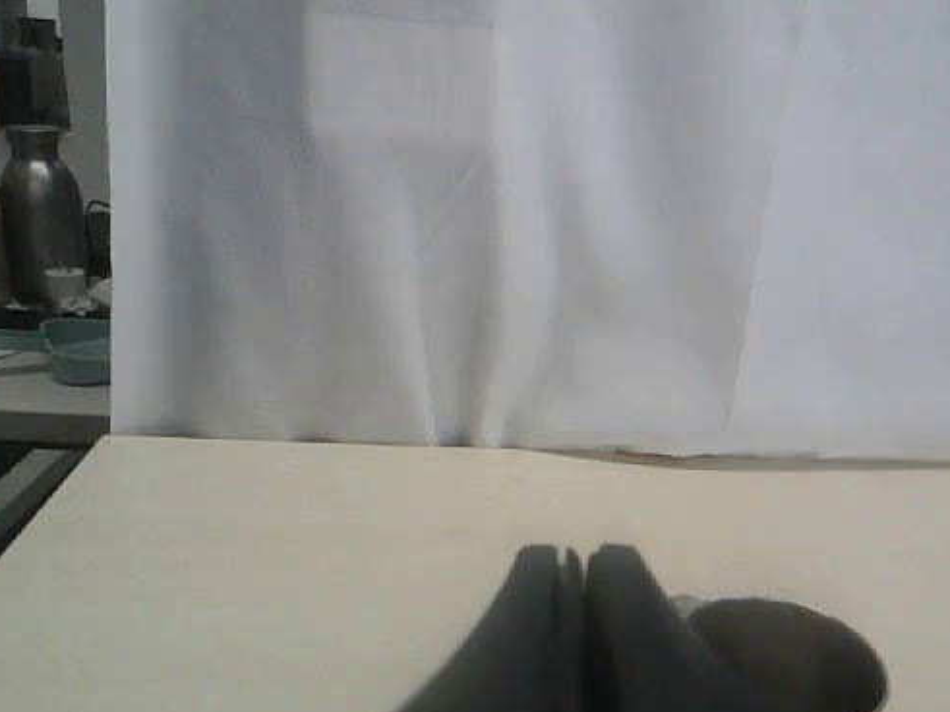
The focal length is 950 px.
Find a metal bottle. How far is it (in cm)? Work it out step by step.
Location: (41, 200)
Edge pixels: (35, 126), (47, 267)
Size in pixels = √((47 − 35)² + (267 − 126)²) = 142 px
Actual size ≈ 15.3 cm
Distance from the camera = focal length × actual size ÷ size in pixels = 950 × 15.3 ÷ 142 = 102.4 cm
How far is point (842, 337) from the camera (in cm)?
70.5
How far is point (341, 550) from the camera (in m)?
0.575
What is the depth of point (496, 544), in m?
0.594
